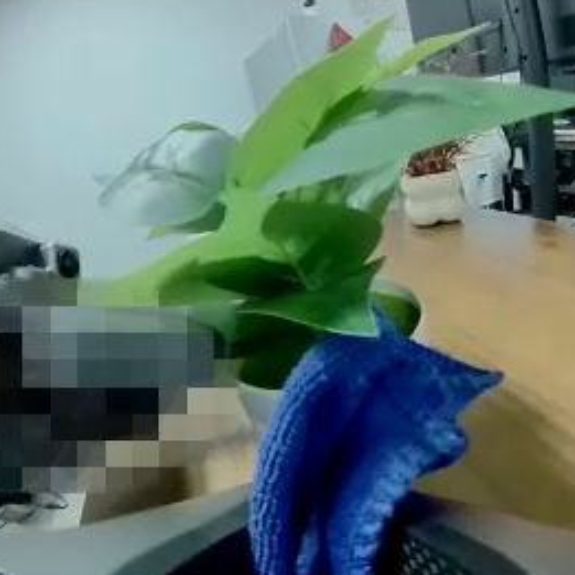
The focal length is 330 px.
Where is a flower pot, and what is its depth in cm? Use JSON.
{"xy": [437, 194], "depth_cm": 49.7}
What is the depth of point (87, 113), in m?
1.42
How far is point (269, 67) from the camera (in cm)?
146.0
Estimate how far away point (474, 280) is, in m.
0.33
